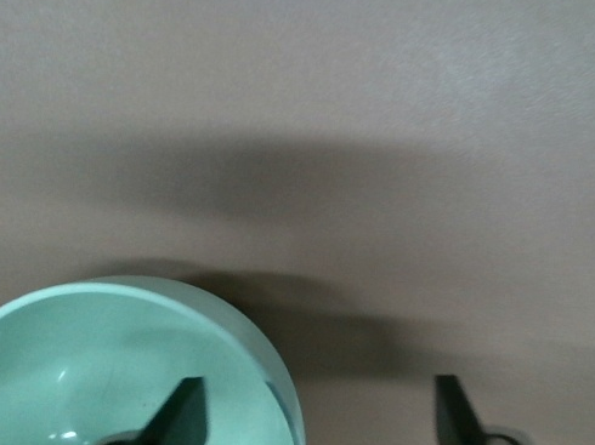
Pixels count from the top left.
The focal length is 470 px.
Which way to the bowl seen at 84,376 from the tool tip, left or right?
Left.
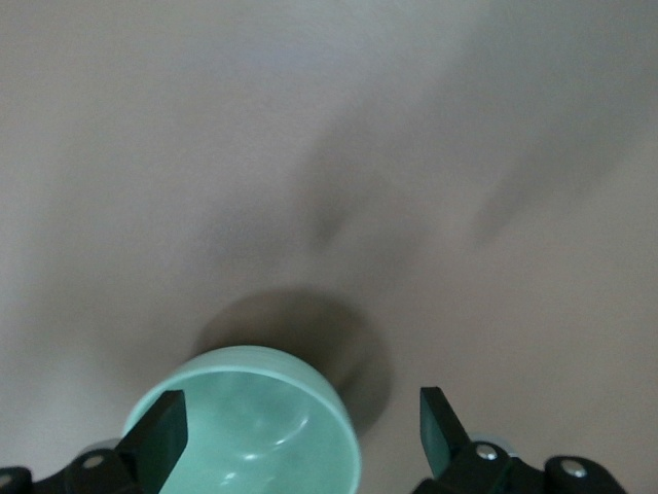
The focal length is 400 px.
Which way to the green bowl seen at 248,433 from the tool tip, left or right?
Left.
